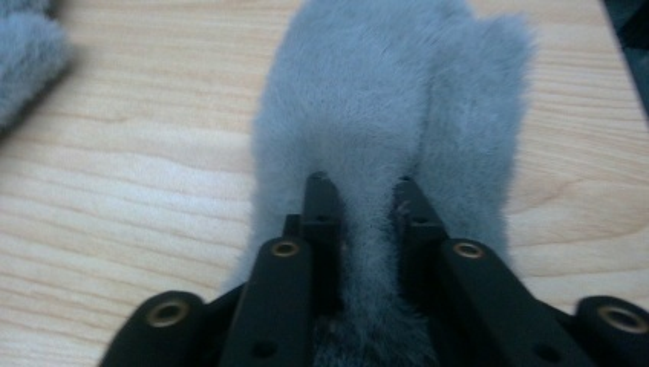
[request] How far would I have to move to get from the point at (x=407, y=213) to the point at (x=274, y=77) in a straight line? Answer in centimeters.
[reply] 9.4
[request] Between the point at (x=407, y=213) and the point at (x=305, y=101), which is at greater depth?
[reply] point at (x=305, y=101)
[request] the depth at the point at (x=89, y=254)? Answer in centimeters.
[reply] 11.7
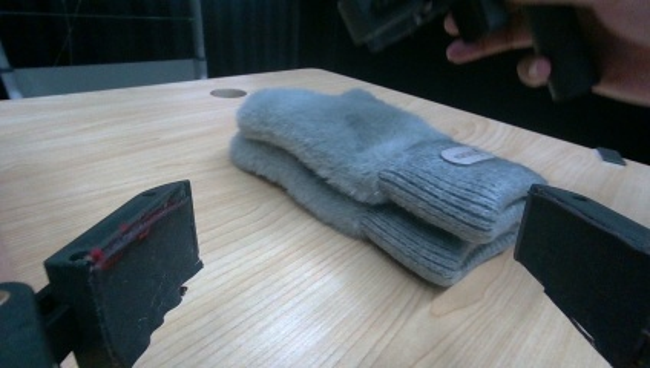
[request] How far would I have to move to get from the point at (x=313, y=180) to the point at (x=382, y=213) in a straight line? Answer in centimeters.
[reply] 5.6
[request] Between the point at (x=37, y=45) and the point at (x=338, y=259), which is at greater depth?
[reply] point at (x=37, y=45)
[request] the depth at the point at (x=382, y=213)? Answer in centimeters.
[reply] 19.6
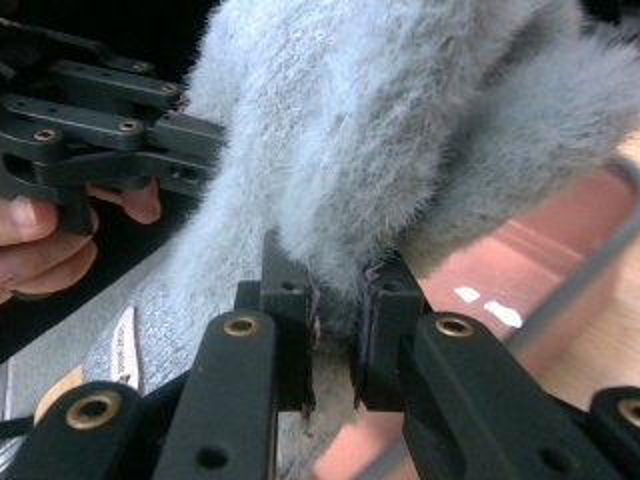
[request] How far would I have to move to get from the point at (x=367, y=347) to the point at (x=415, y=317) in a straight line? Answer in centimeters.
[reply] 1.2
[request] Between the point at (x=507, y=245) and the point at (x=415, y=317), which is at greater depth?
[reply] point at (x=507, y=245)
[request] the depth at the point at (x=323, y=175)? Answer in centimeters.
[reply] 8.8
